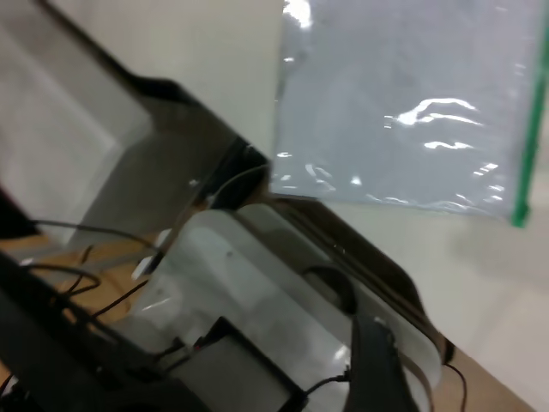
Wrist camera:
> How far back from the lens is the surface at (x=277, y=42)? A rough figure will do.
It's 509 millimeters away.
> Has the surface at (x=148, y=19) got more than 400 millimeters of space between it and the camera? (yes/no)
yes
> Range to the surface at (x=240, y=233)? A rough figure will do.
The camera is 877 millimeters from the surface at (x=240, y=233).
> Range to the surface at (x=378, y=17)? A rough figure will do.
Around 464 millimeters.
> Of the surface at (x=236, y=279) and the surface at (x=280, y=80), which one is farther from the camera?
The farther one is the surface at (x=236, y=279).
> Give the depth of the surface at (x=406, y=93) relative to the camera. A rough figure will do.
Its depth is about 462 millimeters.
